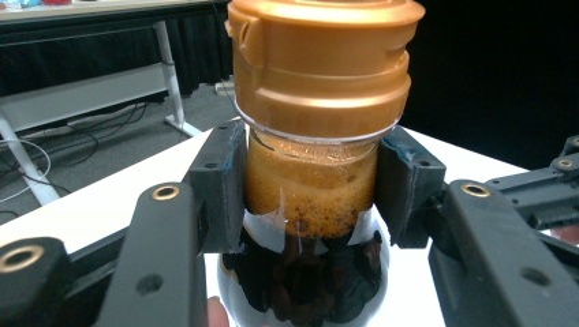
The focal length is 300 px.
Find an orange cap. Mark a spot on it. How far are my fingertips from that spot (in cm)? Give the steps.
Where the fingertips would meet: pixel (302, 150), depth ≈ 10.8 cm
Orange cap: pixel (320, 56), depth ≈ 6.4 cm
Ahead = object depth - fingertip depth = 6.4 - 10.8 = -4.4 cm
Right of the fingertips ≈ 0.2 cm
Down from the fingertips ≈ -1.8 cm
Distance = sqrt(ahead^2 + right^2 + down^2) = sqrt((-4.4)^2 + 0.2^2 + (-1.8)^2) = 4.8 cm
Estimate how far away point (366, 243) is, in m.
0.095
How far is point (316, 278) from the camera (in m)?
0.089
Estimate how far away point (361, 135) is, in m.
0.073
